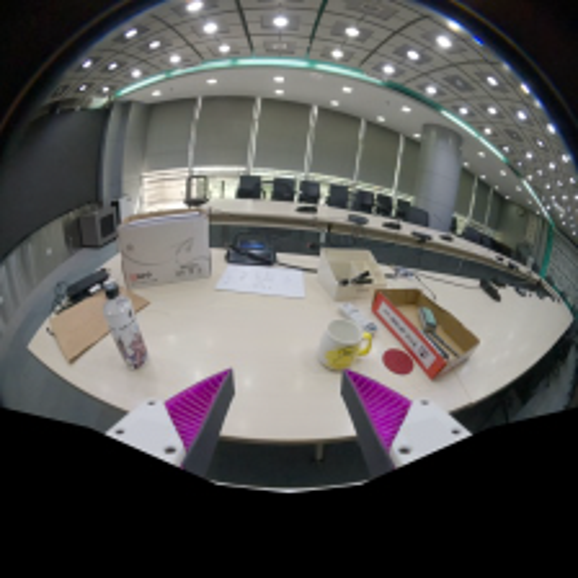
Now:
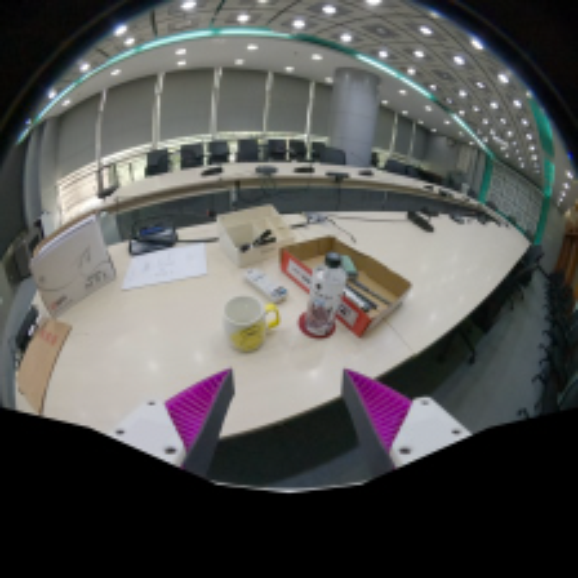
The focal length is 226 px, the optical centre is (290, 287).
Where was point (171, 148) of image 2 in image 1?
[264, 177]
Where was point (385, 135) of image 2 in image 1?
[465, 200]
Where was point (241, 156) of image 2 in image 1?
[331, 201]
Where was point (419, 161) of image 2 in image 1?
[493, 230]
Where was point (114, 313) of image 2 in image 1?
[205, 306]
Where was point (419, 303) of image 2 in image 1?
[481, 361]
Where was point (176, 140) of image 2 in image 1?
[270, 170]
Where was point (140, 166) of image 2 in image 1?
[232, 186]
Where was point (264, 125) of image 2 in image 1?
[355, 173]
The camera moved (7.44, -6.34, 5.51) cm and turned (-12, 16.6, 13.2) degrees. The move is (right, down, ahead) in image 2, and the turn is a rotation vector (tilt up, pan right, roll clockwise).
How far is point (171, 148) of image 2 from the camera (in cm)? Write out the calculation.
Match in image 1: (264, 177)
Lens distortion: too large to triangulate
Estimated depth ≈ 369.7 cm
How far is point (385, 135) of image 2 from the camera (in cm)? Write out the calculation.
Match in image 1: (465, 200)
Lens distortion: too large to triangulate
Estimated depth ≈ 604.8 cm
